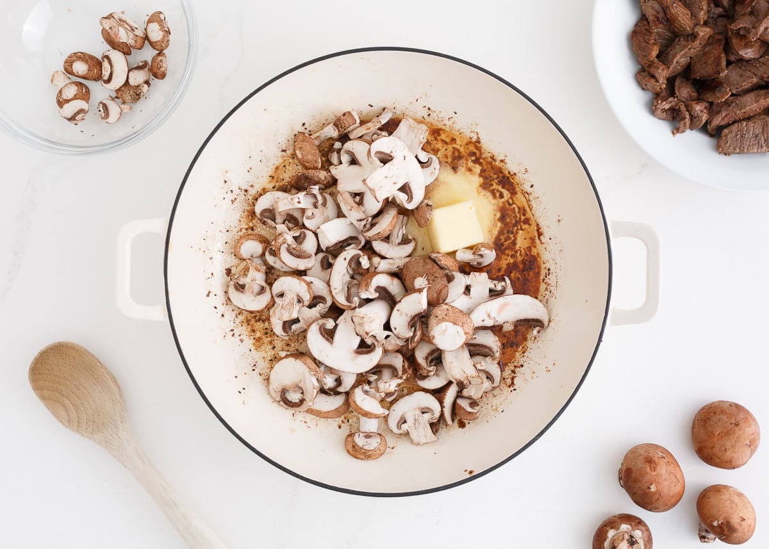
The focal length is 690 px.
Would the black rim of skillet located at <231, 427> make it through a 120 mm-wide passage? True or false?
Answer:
false
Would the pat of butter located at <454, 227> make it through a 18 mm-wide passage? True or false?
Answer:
false
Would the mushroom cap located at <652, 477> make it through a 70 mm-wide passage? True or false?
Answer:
true
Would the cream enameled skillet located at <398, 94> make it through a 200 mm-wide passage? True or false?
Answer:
false
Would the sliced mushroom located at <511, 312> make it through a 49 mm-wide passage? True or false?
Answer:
true
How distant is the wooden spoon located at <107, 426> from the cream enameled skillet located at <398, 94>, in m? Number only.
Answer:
0.313
